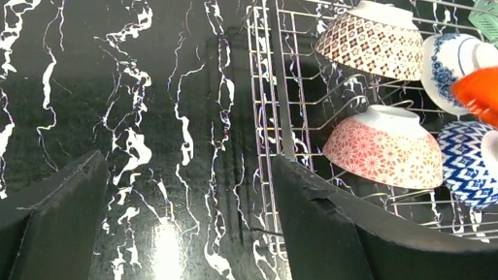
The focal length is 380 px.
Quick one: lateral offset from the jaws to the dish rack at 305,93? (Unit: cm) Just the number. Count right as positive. 13.8
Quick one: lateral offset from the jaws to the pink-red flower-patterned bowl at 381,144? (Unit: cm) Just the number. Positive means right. 17.4
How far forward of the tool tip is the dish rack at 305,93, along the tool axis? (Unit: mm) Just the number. 244
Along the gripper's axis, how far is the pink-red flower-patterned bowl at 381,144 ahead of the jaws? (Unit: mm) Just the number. 123
